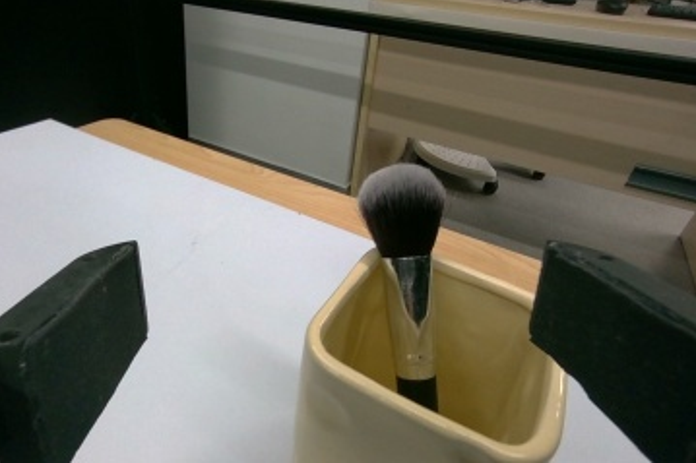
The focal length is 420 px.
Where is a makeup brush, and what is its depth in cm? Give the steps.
Pixel: (400, 196)
Endpoints: (395, 379), (403, 164)
Size in pixels = sqrt((403 - 395)^2 + (379 - 164)^2) = 215 px
True size ≈ 9.0 cm
Depth = focal length * true size / size in pixels = 420 * 9.0 / 215 = 17.6 cm
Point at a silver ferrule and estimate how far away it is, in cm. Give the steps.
Pixel: (410, 310)
Endpoints: (407, 258), (411, 378)
Size in pixels = sqrt((411 - 407)^2 + (378 - 258)^2) = 120 px
True size ≈ 5.0 cm
Depth = focal length * true size / size in pixels = 420 * 5.0 / 120 = 17.5 cm
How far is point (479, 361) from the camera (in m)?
0.19
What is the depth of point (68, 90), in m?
1.24
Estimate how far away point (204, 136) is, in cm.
189.4
